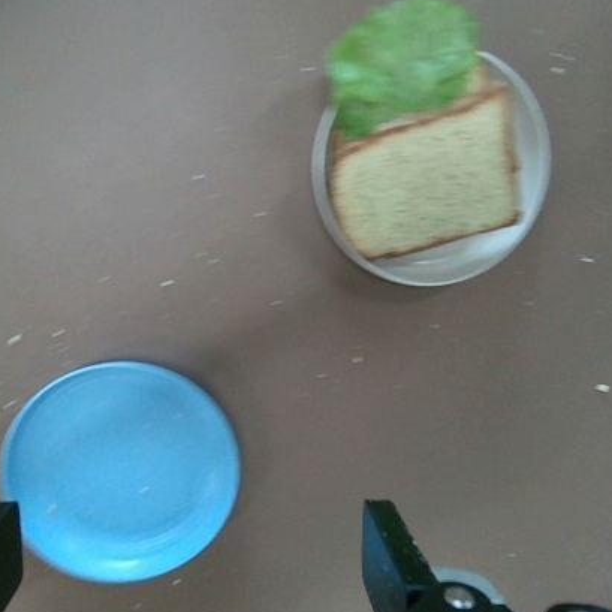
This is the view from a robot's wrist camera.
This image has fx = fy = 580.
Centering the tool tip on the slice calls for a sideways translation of 16.6 cm right.
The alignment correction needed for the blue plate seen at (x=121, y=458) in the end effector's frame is 8.6 cm left and 11.2 cm down.
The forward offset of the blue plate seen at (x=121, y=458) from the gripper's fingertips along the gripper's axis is 33.4 cm.
